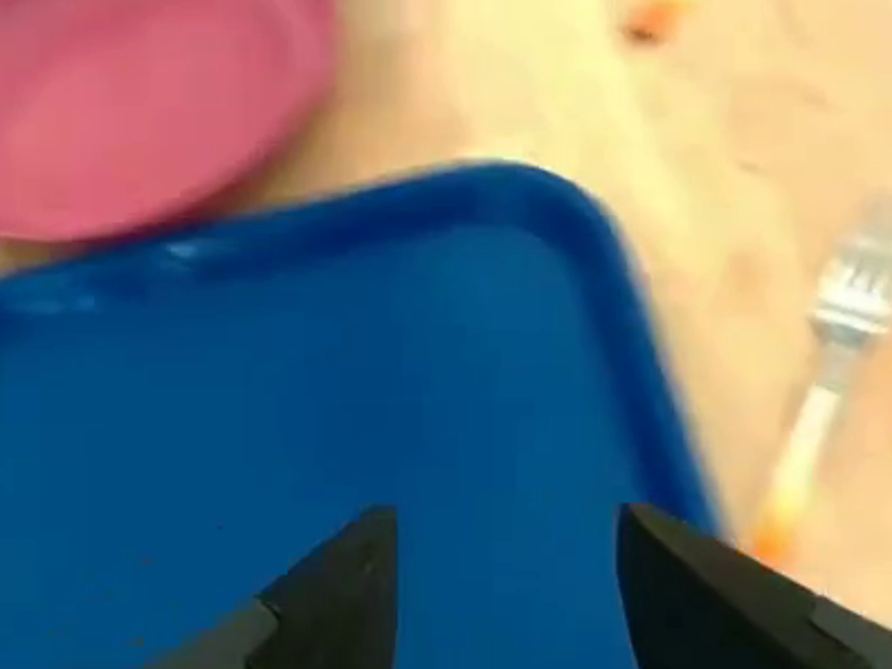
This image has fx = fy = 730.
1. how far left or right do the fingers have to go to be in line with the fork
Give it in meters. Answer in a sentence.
The left/right displacement of the fork relative to the tool tip is 0.171 m to the right.
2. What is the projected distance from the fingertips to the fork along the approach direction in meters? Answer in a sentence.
For the fingertips to be even with the fork, the arm must advance 0.211 m.
